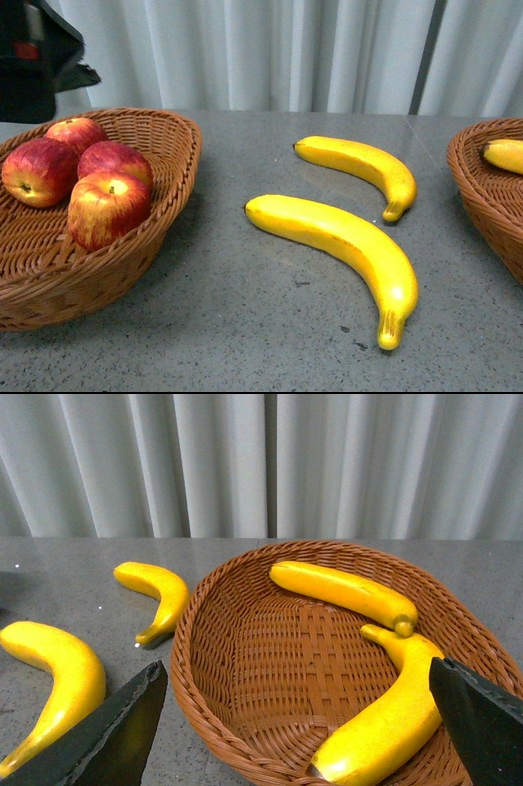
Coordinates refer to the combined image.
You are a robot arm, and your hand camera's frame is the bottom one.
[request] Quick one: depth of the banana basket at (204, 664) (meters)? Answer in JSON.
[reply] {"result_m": 0.276}
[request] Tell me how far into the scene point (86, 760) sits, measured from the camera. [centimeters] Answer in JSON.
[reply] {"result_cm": 6.3}
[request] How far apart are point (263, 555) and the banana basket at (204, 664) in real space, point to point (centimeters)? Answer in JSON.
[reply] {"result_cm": 18.0}
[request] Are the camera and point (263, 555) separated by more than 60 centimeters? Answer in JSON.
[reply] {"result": false}
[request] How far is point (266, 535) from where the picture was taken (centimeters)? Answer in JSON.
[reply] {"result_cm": 66.4}
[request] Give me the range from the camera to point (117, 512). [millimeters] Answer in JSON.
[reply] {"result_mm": 663}
